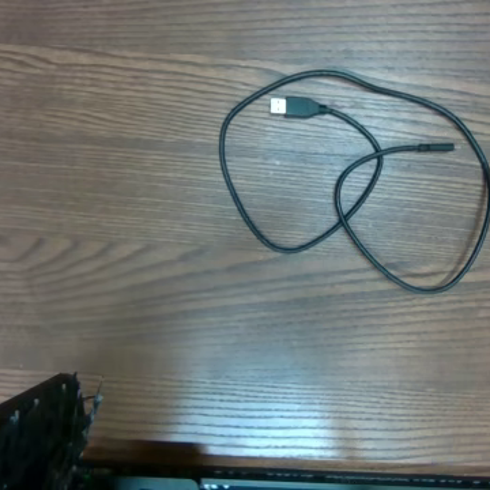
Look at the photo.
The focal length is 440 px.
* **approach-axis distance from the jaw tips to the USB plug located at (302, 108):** 315 millimeters
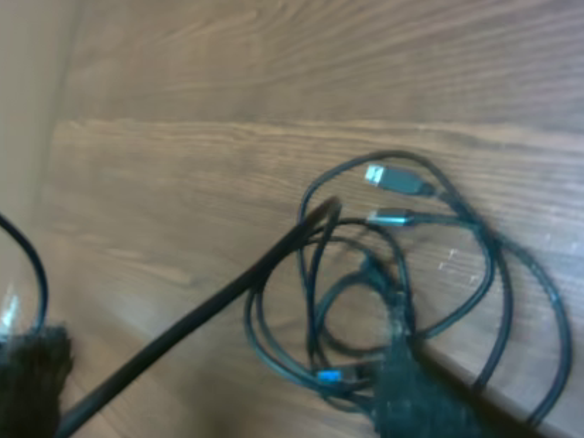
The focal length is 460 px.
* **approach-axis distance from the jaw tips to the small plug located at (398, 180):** 223 millimeters
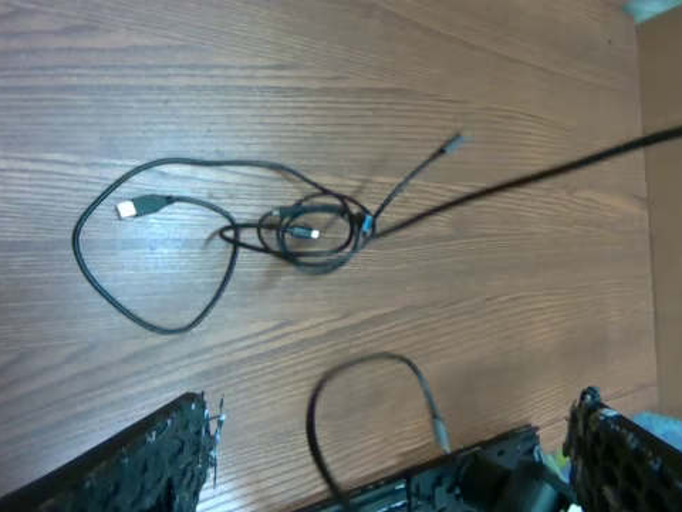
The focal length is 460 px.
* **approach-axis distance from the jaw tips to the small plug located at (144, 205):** 330 millimeters
